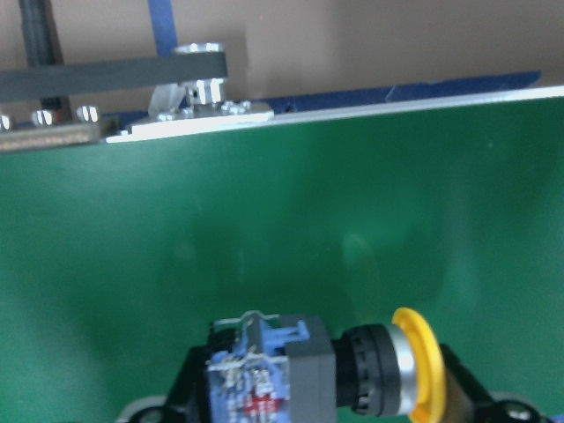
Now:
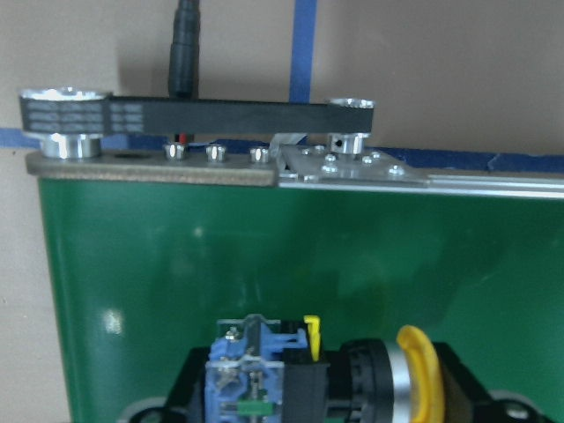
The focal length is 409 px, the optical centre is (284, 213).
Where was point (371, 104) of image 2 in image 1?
[217, 47]
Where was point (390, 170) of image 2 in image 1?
[233, 108]
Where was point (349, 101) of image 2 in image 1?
[192, 47]
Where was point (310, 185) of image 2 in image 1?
[139, 136]
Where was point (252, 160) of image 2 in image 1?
[78, 120]
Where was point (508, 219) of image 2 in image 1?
[362, 142]
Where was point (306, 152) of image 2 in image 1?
[173, 111]
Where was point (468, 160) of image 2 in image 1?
[363, 99]
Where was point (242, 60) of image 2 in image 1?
[101, 28]
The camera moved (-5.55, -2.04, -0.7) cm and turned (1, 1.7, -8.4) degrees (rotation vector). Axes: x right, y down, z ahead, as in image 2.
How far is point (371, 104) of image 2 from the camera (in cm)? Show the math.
Match in image 1: (217, 47)
Lens distortion: small
With the camera's turn undone = (217, 47) rotated by (-1, -1.7, 8.4) degrees = (229, 46)
Shift in x = 229 - 371 = -142 px
Pixels from centre = 229 - 284 = -55 px
Depth = (focal length * move right - pixels from centre * move ahead) / shift = (409 * (-5.55) - (-55) * (-0.7)) / (-142) = (-2269.95 - 38.5) / (-142) = -2308.45 / (-142) = 16.3 cm
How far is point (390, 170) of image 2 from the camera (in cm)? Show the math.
Match in image 1: (233, 108)
Lens distortion: small
With the camera's turn undone = (233, 108) rotated by (-1, -1.7, 8.4) degrees = (236, 108)
Shift in x = 236 - 390 = -154 px
Pixels from centre = 236 - 284 = -48 px
Depth = (focal length * move right - pixels from centre * move ahead) / shift = (409 * (-5.55) - (-48) * (-0.7)) / (-154) = (-2269.95 - 33.6) / (-154) = -2303.55 / (-154) = 15.0 cm
